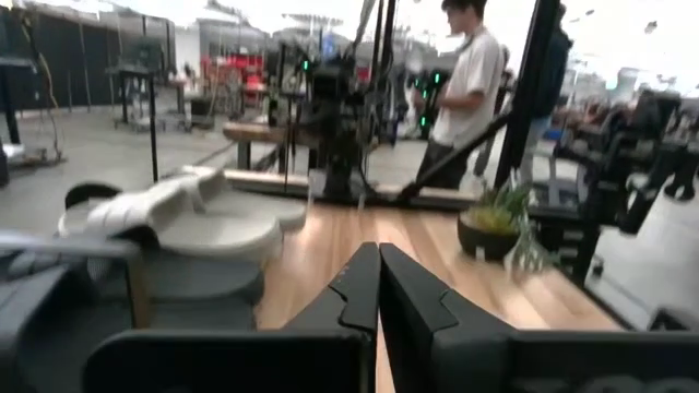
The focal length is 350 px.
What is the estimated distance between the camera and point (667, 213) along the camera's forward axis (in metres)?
4.125

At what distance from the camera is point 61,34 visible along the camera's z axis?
4.386 metres

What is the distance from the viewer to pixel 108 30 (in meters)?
4.740

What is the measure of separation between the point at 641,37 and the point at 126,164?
555.4 centimetres

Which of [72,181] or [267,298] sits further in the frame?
[72,181]

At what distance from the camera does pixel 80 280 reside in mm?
264

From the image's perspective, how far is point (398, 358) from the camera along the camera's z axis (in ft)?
0.261

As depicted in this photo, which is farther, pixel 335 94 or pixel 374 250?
pixel 335 94

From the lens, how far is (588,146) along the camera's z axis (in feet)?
2.548

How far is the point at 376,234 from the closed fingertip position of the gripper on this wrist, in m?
0.527

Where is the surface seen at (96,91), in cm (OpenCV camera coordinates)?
(-351.6, -149.6, 482.3)

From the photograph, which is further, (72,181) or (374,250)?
(72,181)

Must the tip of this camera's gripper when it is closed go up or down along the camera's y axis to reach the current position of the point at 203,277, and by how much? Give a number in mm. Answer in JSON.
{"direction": "down", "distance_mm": 51}

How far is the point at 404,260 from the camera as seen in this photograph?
0.090 metres

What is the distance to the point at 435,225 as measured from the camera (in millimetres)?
704

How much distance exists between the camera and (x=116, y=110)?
16.897ft

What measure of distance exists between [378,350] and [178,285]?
19.9cm

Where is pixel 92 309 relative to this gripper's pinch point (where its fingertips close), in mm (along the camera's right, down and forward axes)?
(-201, 62, 148)

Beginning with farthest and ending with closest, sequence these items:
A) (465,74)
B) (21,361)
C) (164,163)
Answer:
(164,163)
(465,74)
(21,361)

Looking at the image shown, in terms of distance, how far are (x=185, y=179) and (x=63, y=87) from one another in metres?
5.538

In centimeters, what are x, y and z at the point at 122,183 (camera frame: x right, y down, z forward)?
(-205.0, -14.0, 314.3)

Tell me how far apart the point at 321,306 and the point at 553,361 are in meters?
0.040

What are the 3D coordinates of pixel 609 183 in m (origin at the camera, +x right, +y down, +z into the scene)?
(0.566, -0.034, 0.767)

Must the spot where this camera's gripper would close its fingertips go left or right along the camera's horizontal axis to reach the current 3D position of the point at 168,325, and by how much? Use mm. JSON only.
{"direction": "left", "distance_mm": 142}

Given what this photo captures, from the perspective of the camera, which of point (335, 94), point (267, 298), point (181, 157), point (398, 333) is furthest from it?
point (181, 157)

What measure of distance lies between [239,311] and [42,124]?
5733 millimetres

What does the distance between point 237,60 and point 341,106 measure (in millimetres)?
4690
